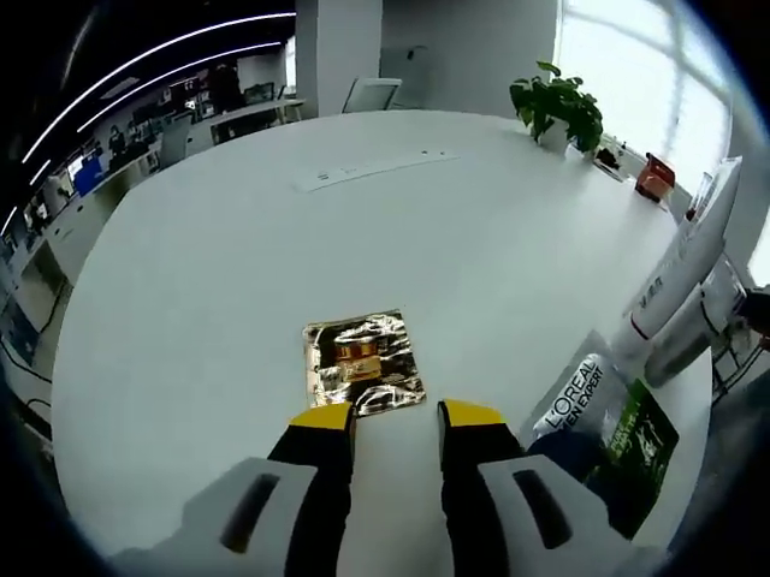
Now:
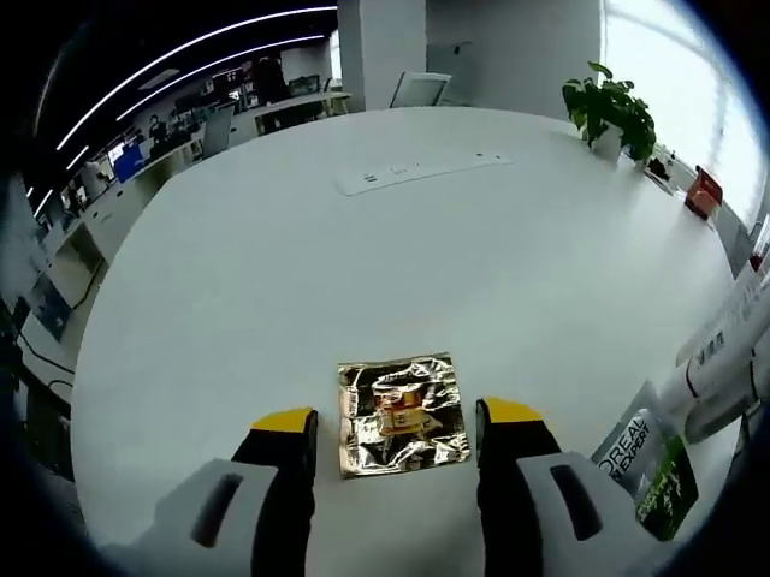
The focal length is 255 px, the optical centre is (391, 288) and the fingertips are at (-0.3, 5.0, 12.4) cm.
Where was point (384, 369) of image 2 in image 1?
[342, 326]
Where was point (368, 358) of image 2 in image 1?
[328, 320]
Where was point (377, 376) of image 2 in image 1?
[336, 333]
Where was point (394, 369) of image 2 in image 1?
[350, 326]
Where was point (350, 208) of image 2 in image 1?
[306, 203]
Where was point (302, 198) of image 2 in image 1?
[261, 198]
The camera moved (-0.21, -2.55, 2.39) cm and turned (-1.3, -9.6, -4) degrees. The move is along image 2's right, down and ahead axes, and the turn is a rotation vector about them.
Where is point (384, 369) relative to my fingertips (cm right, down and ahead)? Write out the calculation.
In image 1: (342, 326)
Lens distortion: small
With the camera's turn undone = (342, 326) rotated by (1.3, 9.6, 4) degrees = (383, 317)
Disparity in y = 317 - 369 = -52 px
Pixels from centre = 317 - 288 = 29 px
Depth = (focal length * move down - pixels from centre * move ahead) / disparity = (255 * (-2.55) - 29 * 2.39) / (-52) = (-650.25 - 69.31) / (-52) = -719.56 / (-52) = 13.8 cm
Right of the camera ≈ -0.4 cm
Down from the camera ≈ 4.6 cm
Offset = (right, down, depth) - fingertips = (-0.4, 4.6, 13.8) - (-0.3, 5.0, 12.4) = (-0.1, -0.4, 1.4) cm
Between the fingers? maybe
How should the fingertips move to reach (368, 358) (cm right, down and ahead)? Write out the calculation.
In image 1: (328, 320)
Lens distortion: small
With the camera's turn undone = (328, 320) rotated by (1.3, 9.6, 4) degrees = (370, 310)
Disparity in y = 310 - 358 = -48 px
Pixels from centre = 310 - 288 = 22 px
Depth = (focal length * move down - pixels from centre * move ahead) / disparity = (255 * (-2.55) - 22 * 2.39) / (-48) = (-650.25 - 52.58) / (-48) = -702.83 / (-48) = 14.6 cm
Right of the camera ≈ -1.3 cm
Down from the camera ≈ 4.2 cm
Offset = (right, down, depth) - fingertips = (-1.3, 4.2, 14.6) - (-0.3, 5.0, 12.4) = (-1.0, -0.8, 2.2) cm
Between the fingers? no
